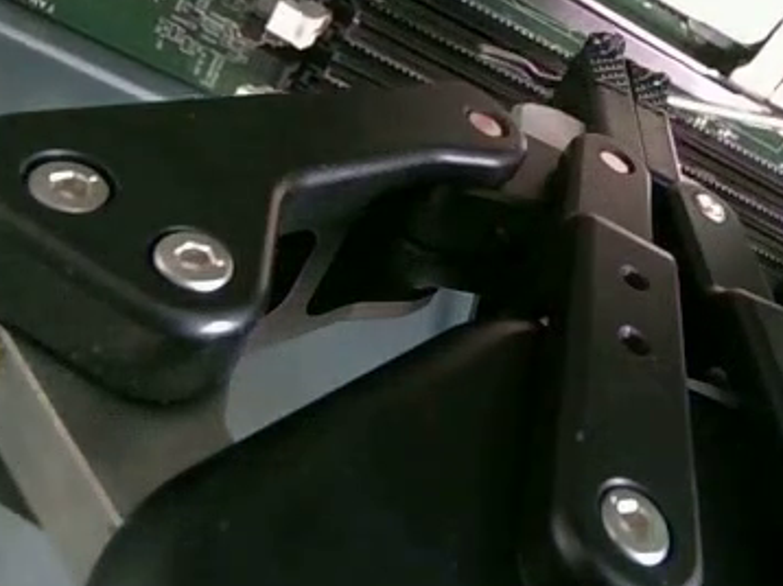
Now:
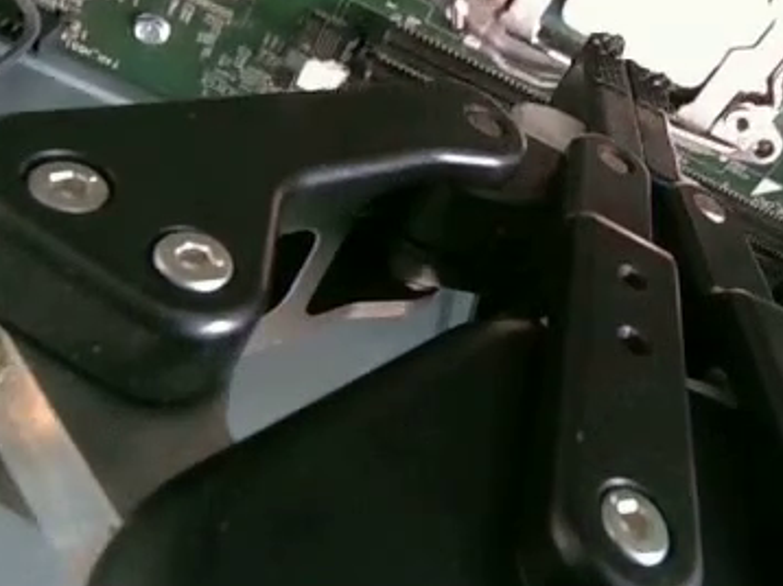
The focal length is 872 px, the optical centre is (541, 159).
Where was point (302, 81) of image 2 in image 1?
[273, 27]
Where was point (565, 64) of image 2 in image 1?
[592, 17]
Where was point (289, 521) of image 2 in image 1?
on the gripper
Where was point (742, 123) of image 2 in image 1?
out of view
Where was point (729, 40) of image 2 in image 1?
out of view
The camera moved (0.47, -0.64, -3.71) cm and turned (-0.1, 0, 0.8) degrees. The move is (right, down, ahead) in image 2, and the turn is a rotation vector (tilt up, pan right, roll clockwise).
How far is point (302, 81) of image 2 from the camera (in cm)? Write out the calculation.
In image 1: (273, 27)
Lens distortion: small
Without the rotation = (273, 27) rotated by (0.1, 0, -0.8) degrees = (271, 29)
Disparity in y = 29 - 81 = -52 px
Pixels from centre = 29 - 159 = -130 px
Depth = (focal length * move down - pixels from centre * move ahead) / disparity = (872 * (-0.64) - (-130) * (-3.71)) / (-52) = (-558.08 - 482.3) / (-52) = -1040.38 / (-52) = 20.0 cm
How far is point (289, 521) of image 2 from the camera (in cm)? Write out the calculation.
In image 1: it moves with the camera, so can't triangulate
Estimated depth ~ 5.9 cm
